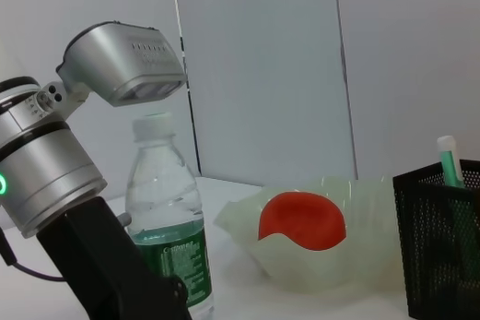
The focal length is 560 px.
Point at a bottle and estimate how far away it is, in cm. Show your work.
Location: (167, 228)
Endpoints: (131, 222), (202, 214)
Size in the image = √((202 − 131)² + (222 − 214)²) = 71 px
Actual size ≈ 5.5 cm
Depth = focal length × actual size ÷ size in the image = 560 × 5.5 ÷ 71 = 43.4 cm
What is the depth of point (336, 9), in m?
0.725
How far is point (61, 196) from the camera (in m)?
0.331
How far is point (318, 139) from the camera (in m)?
0.789
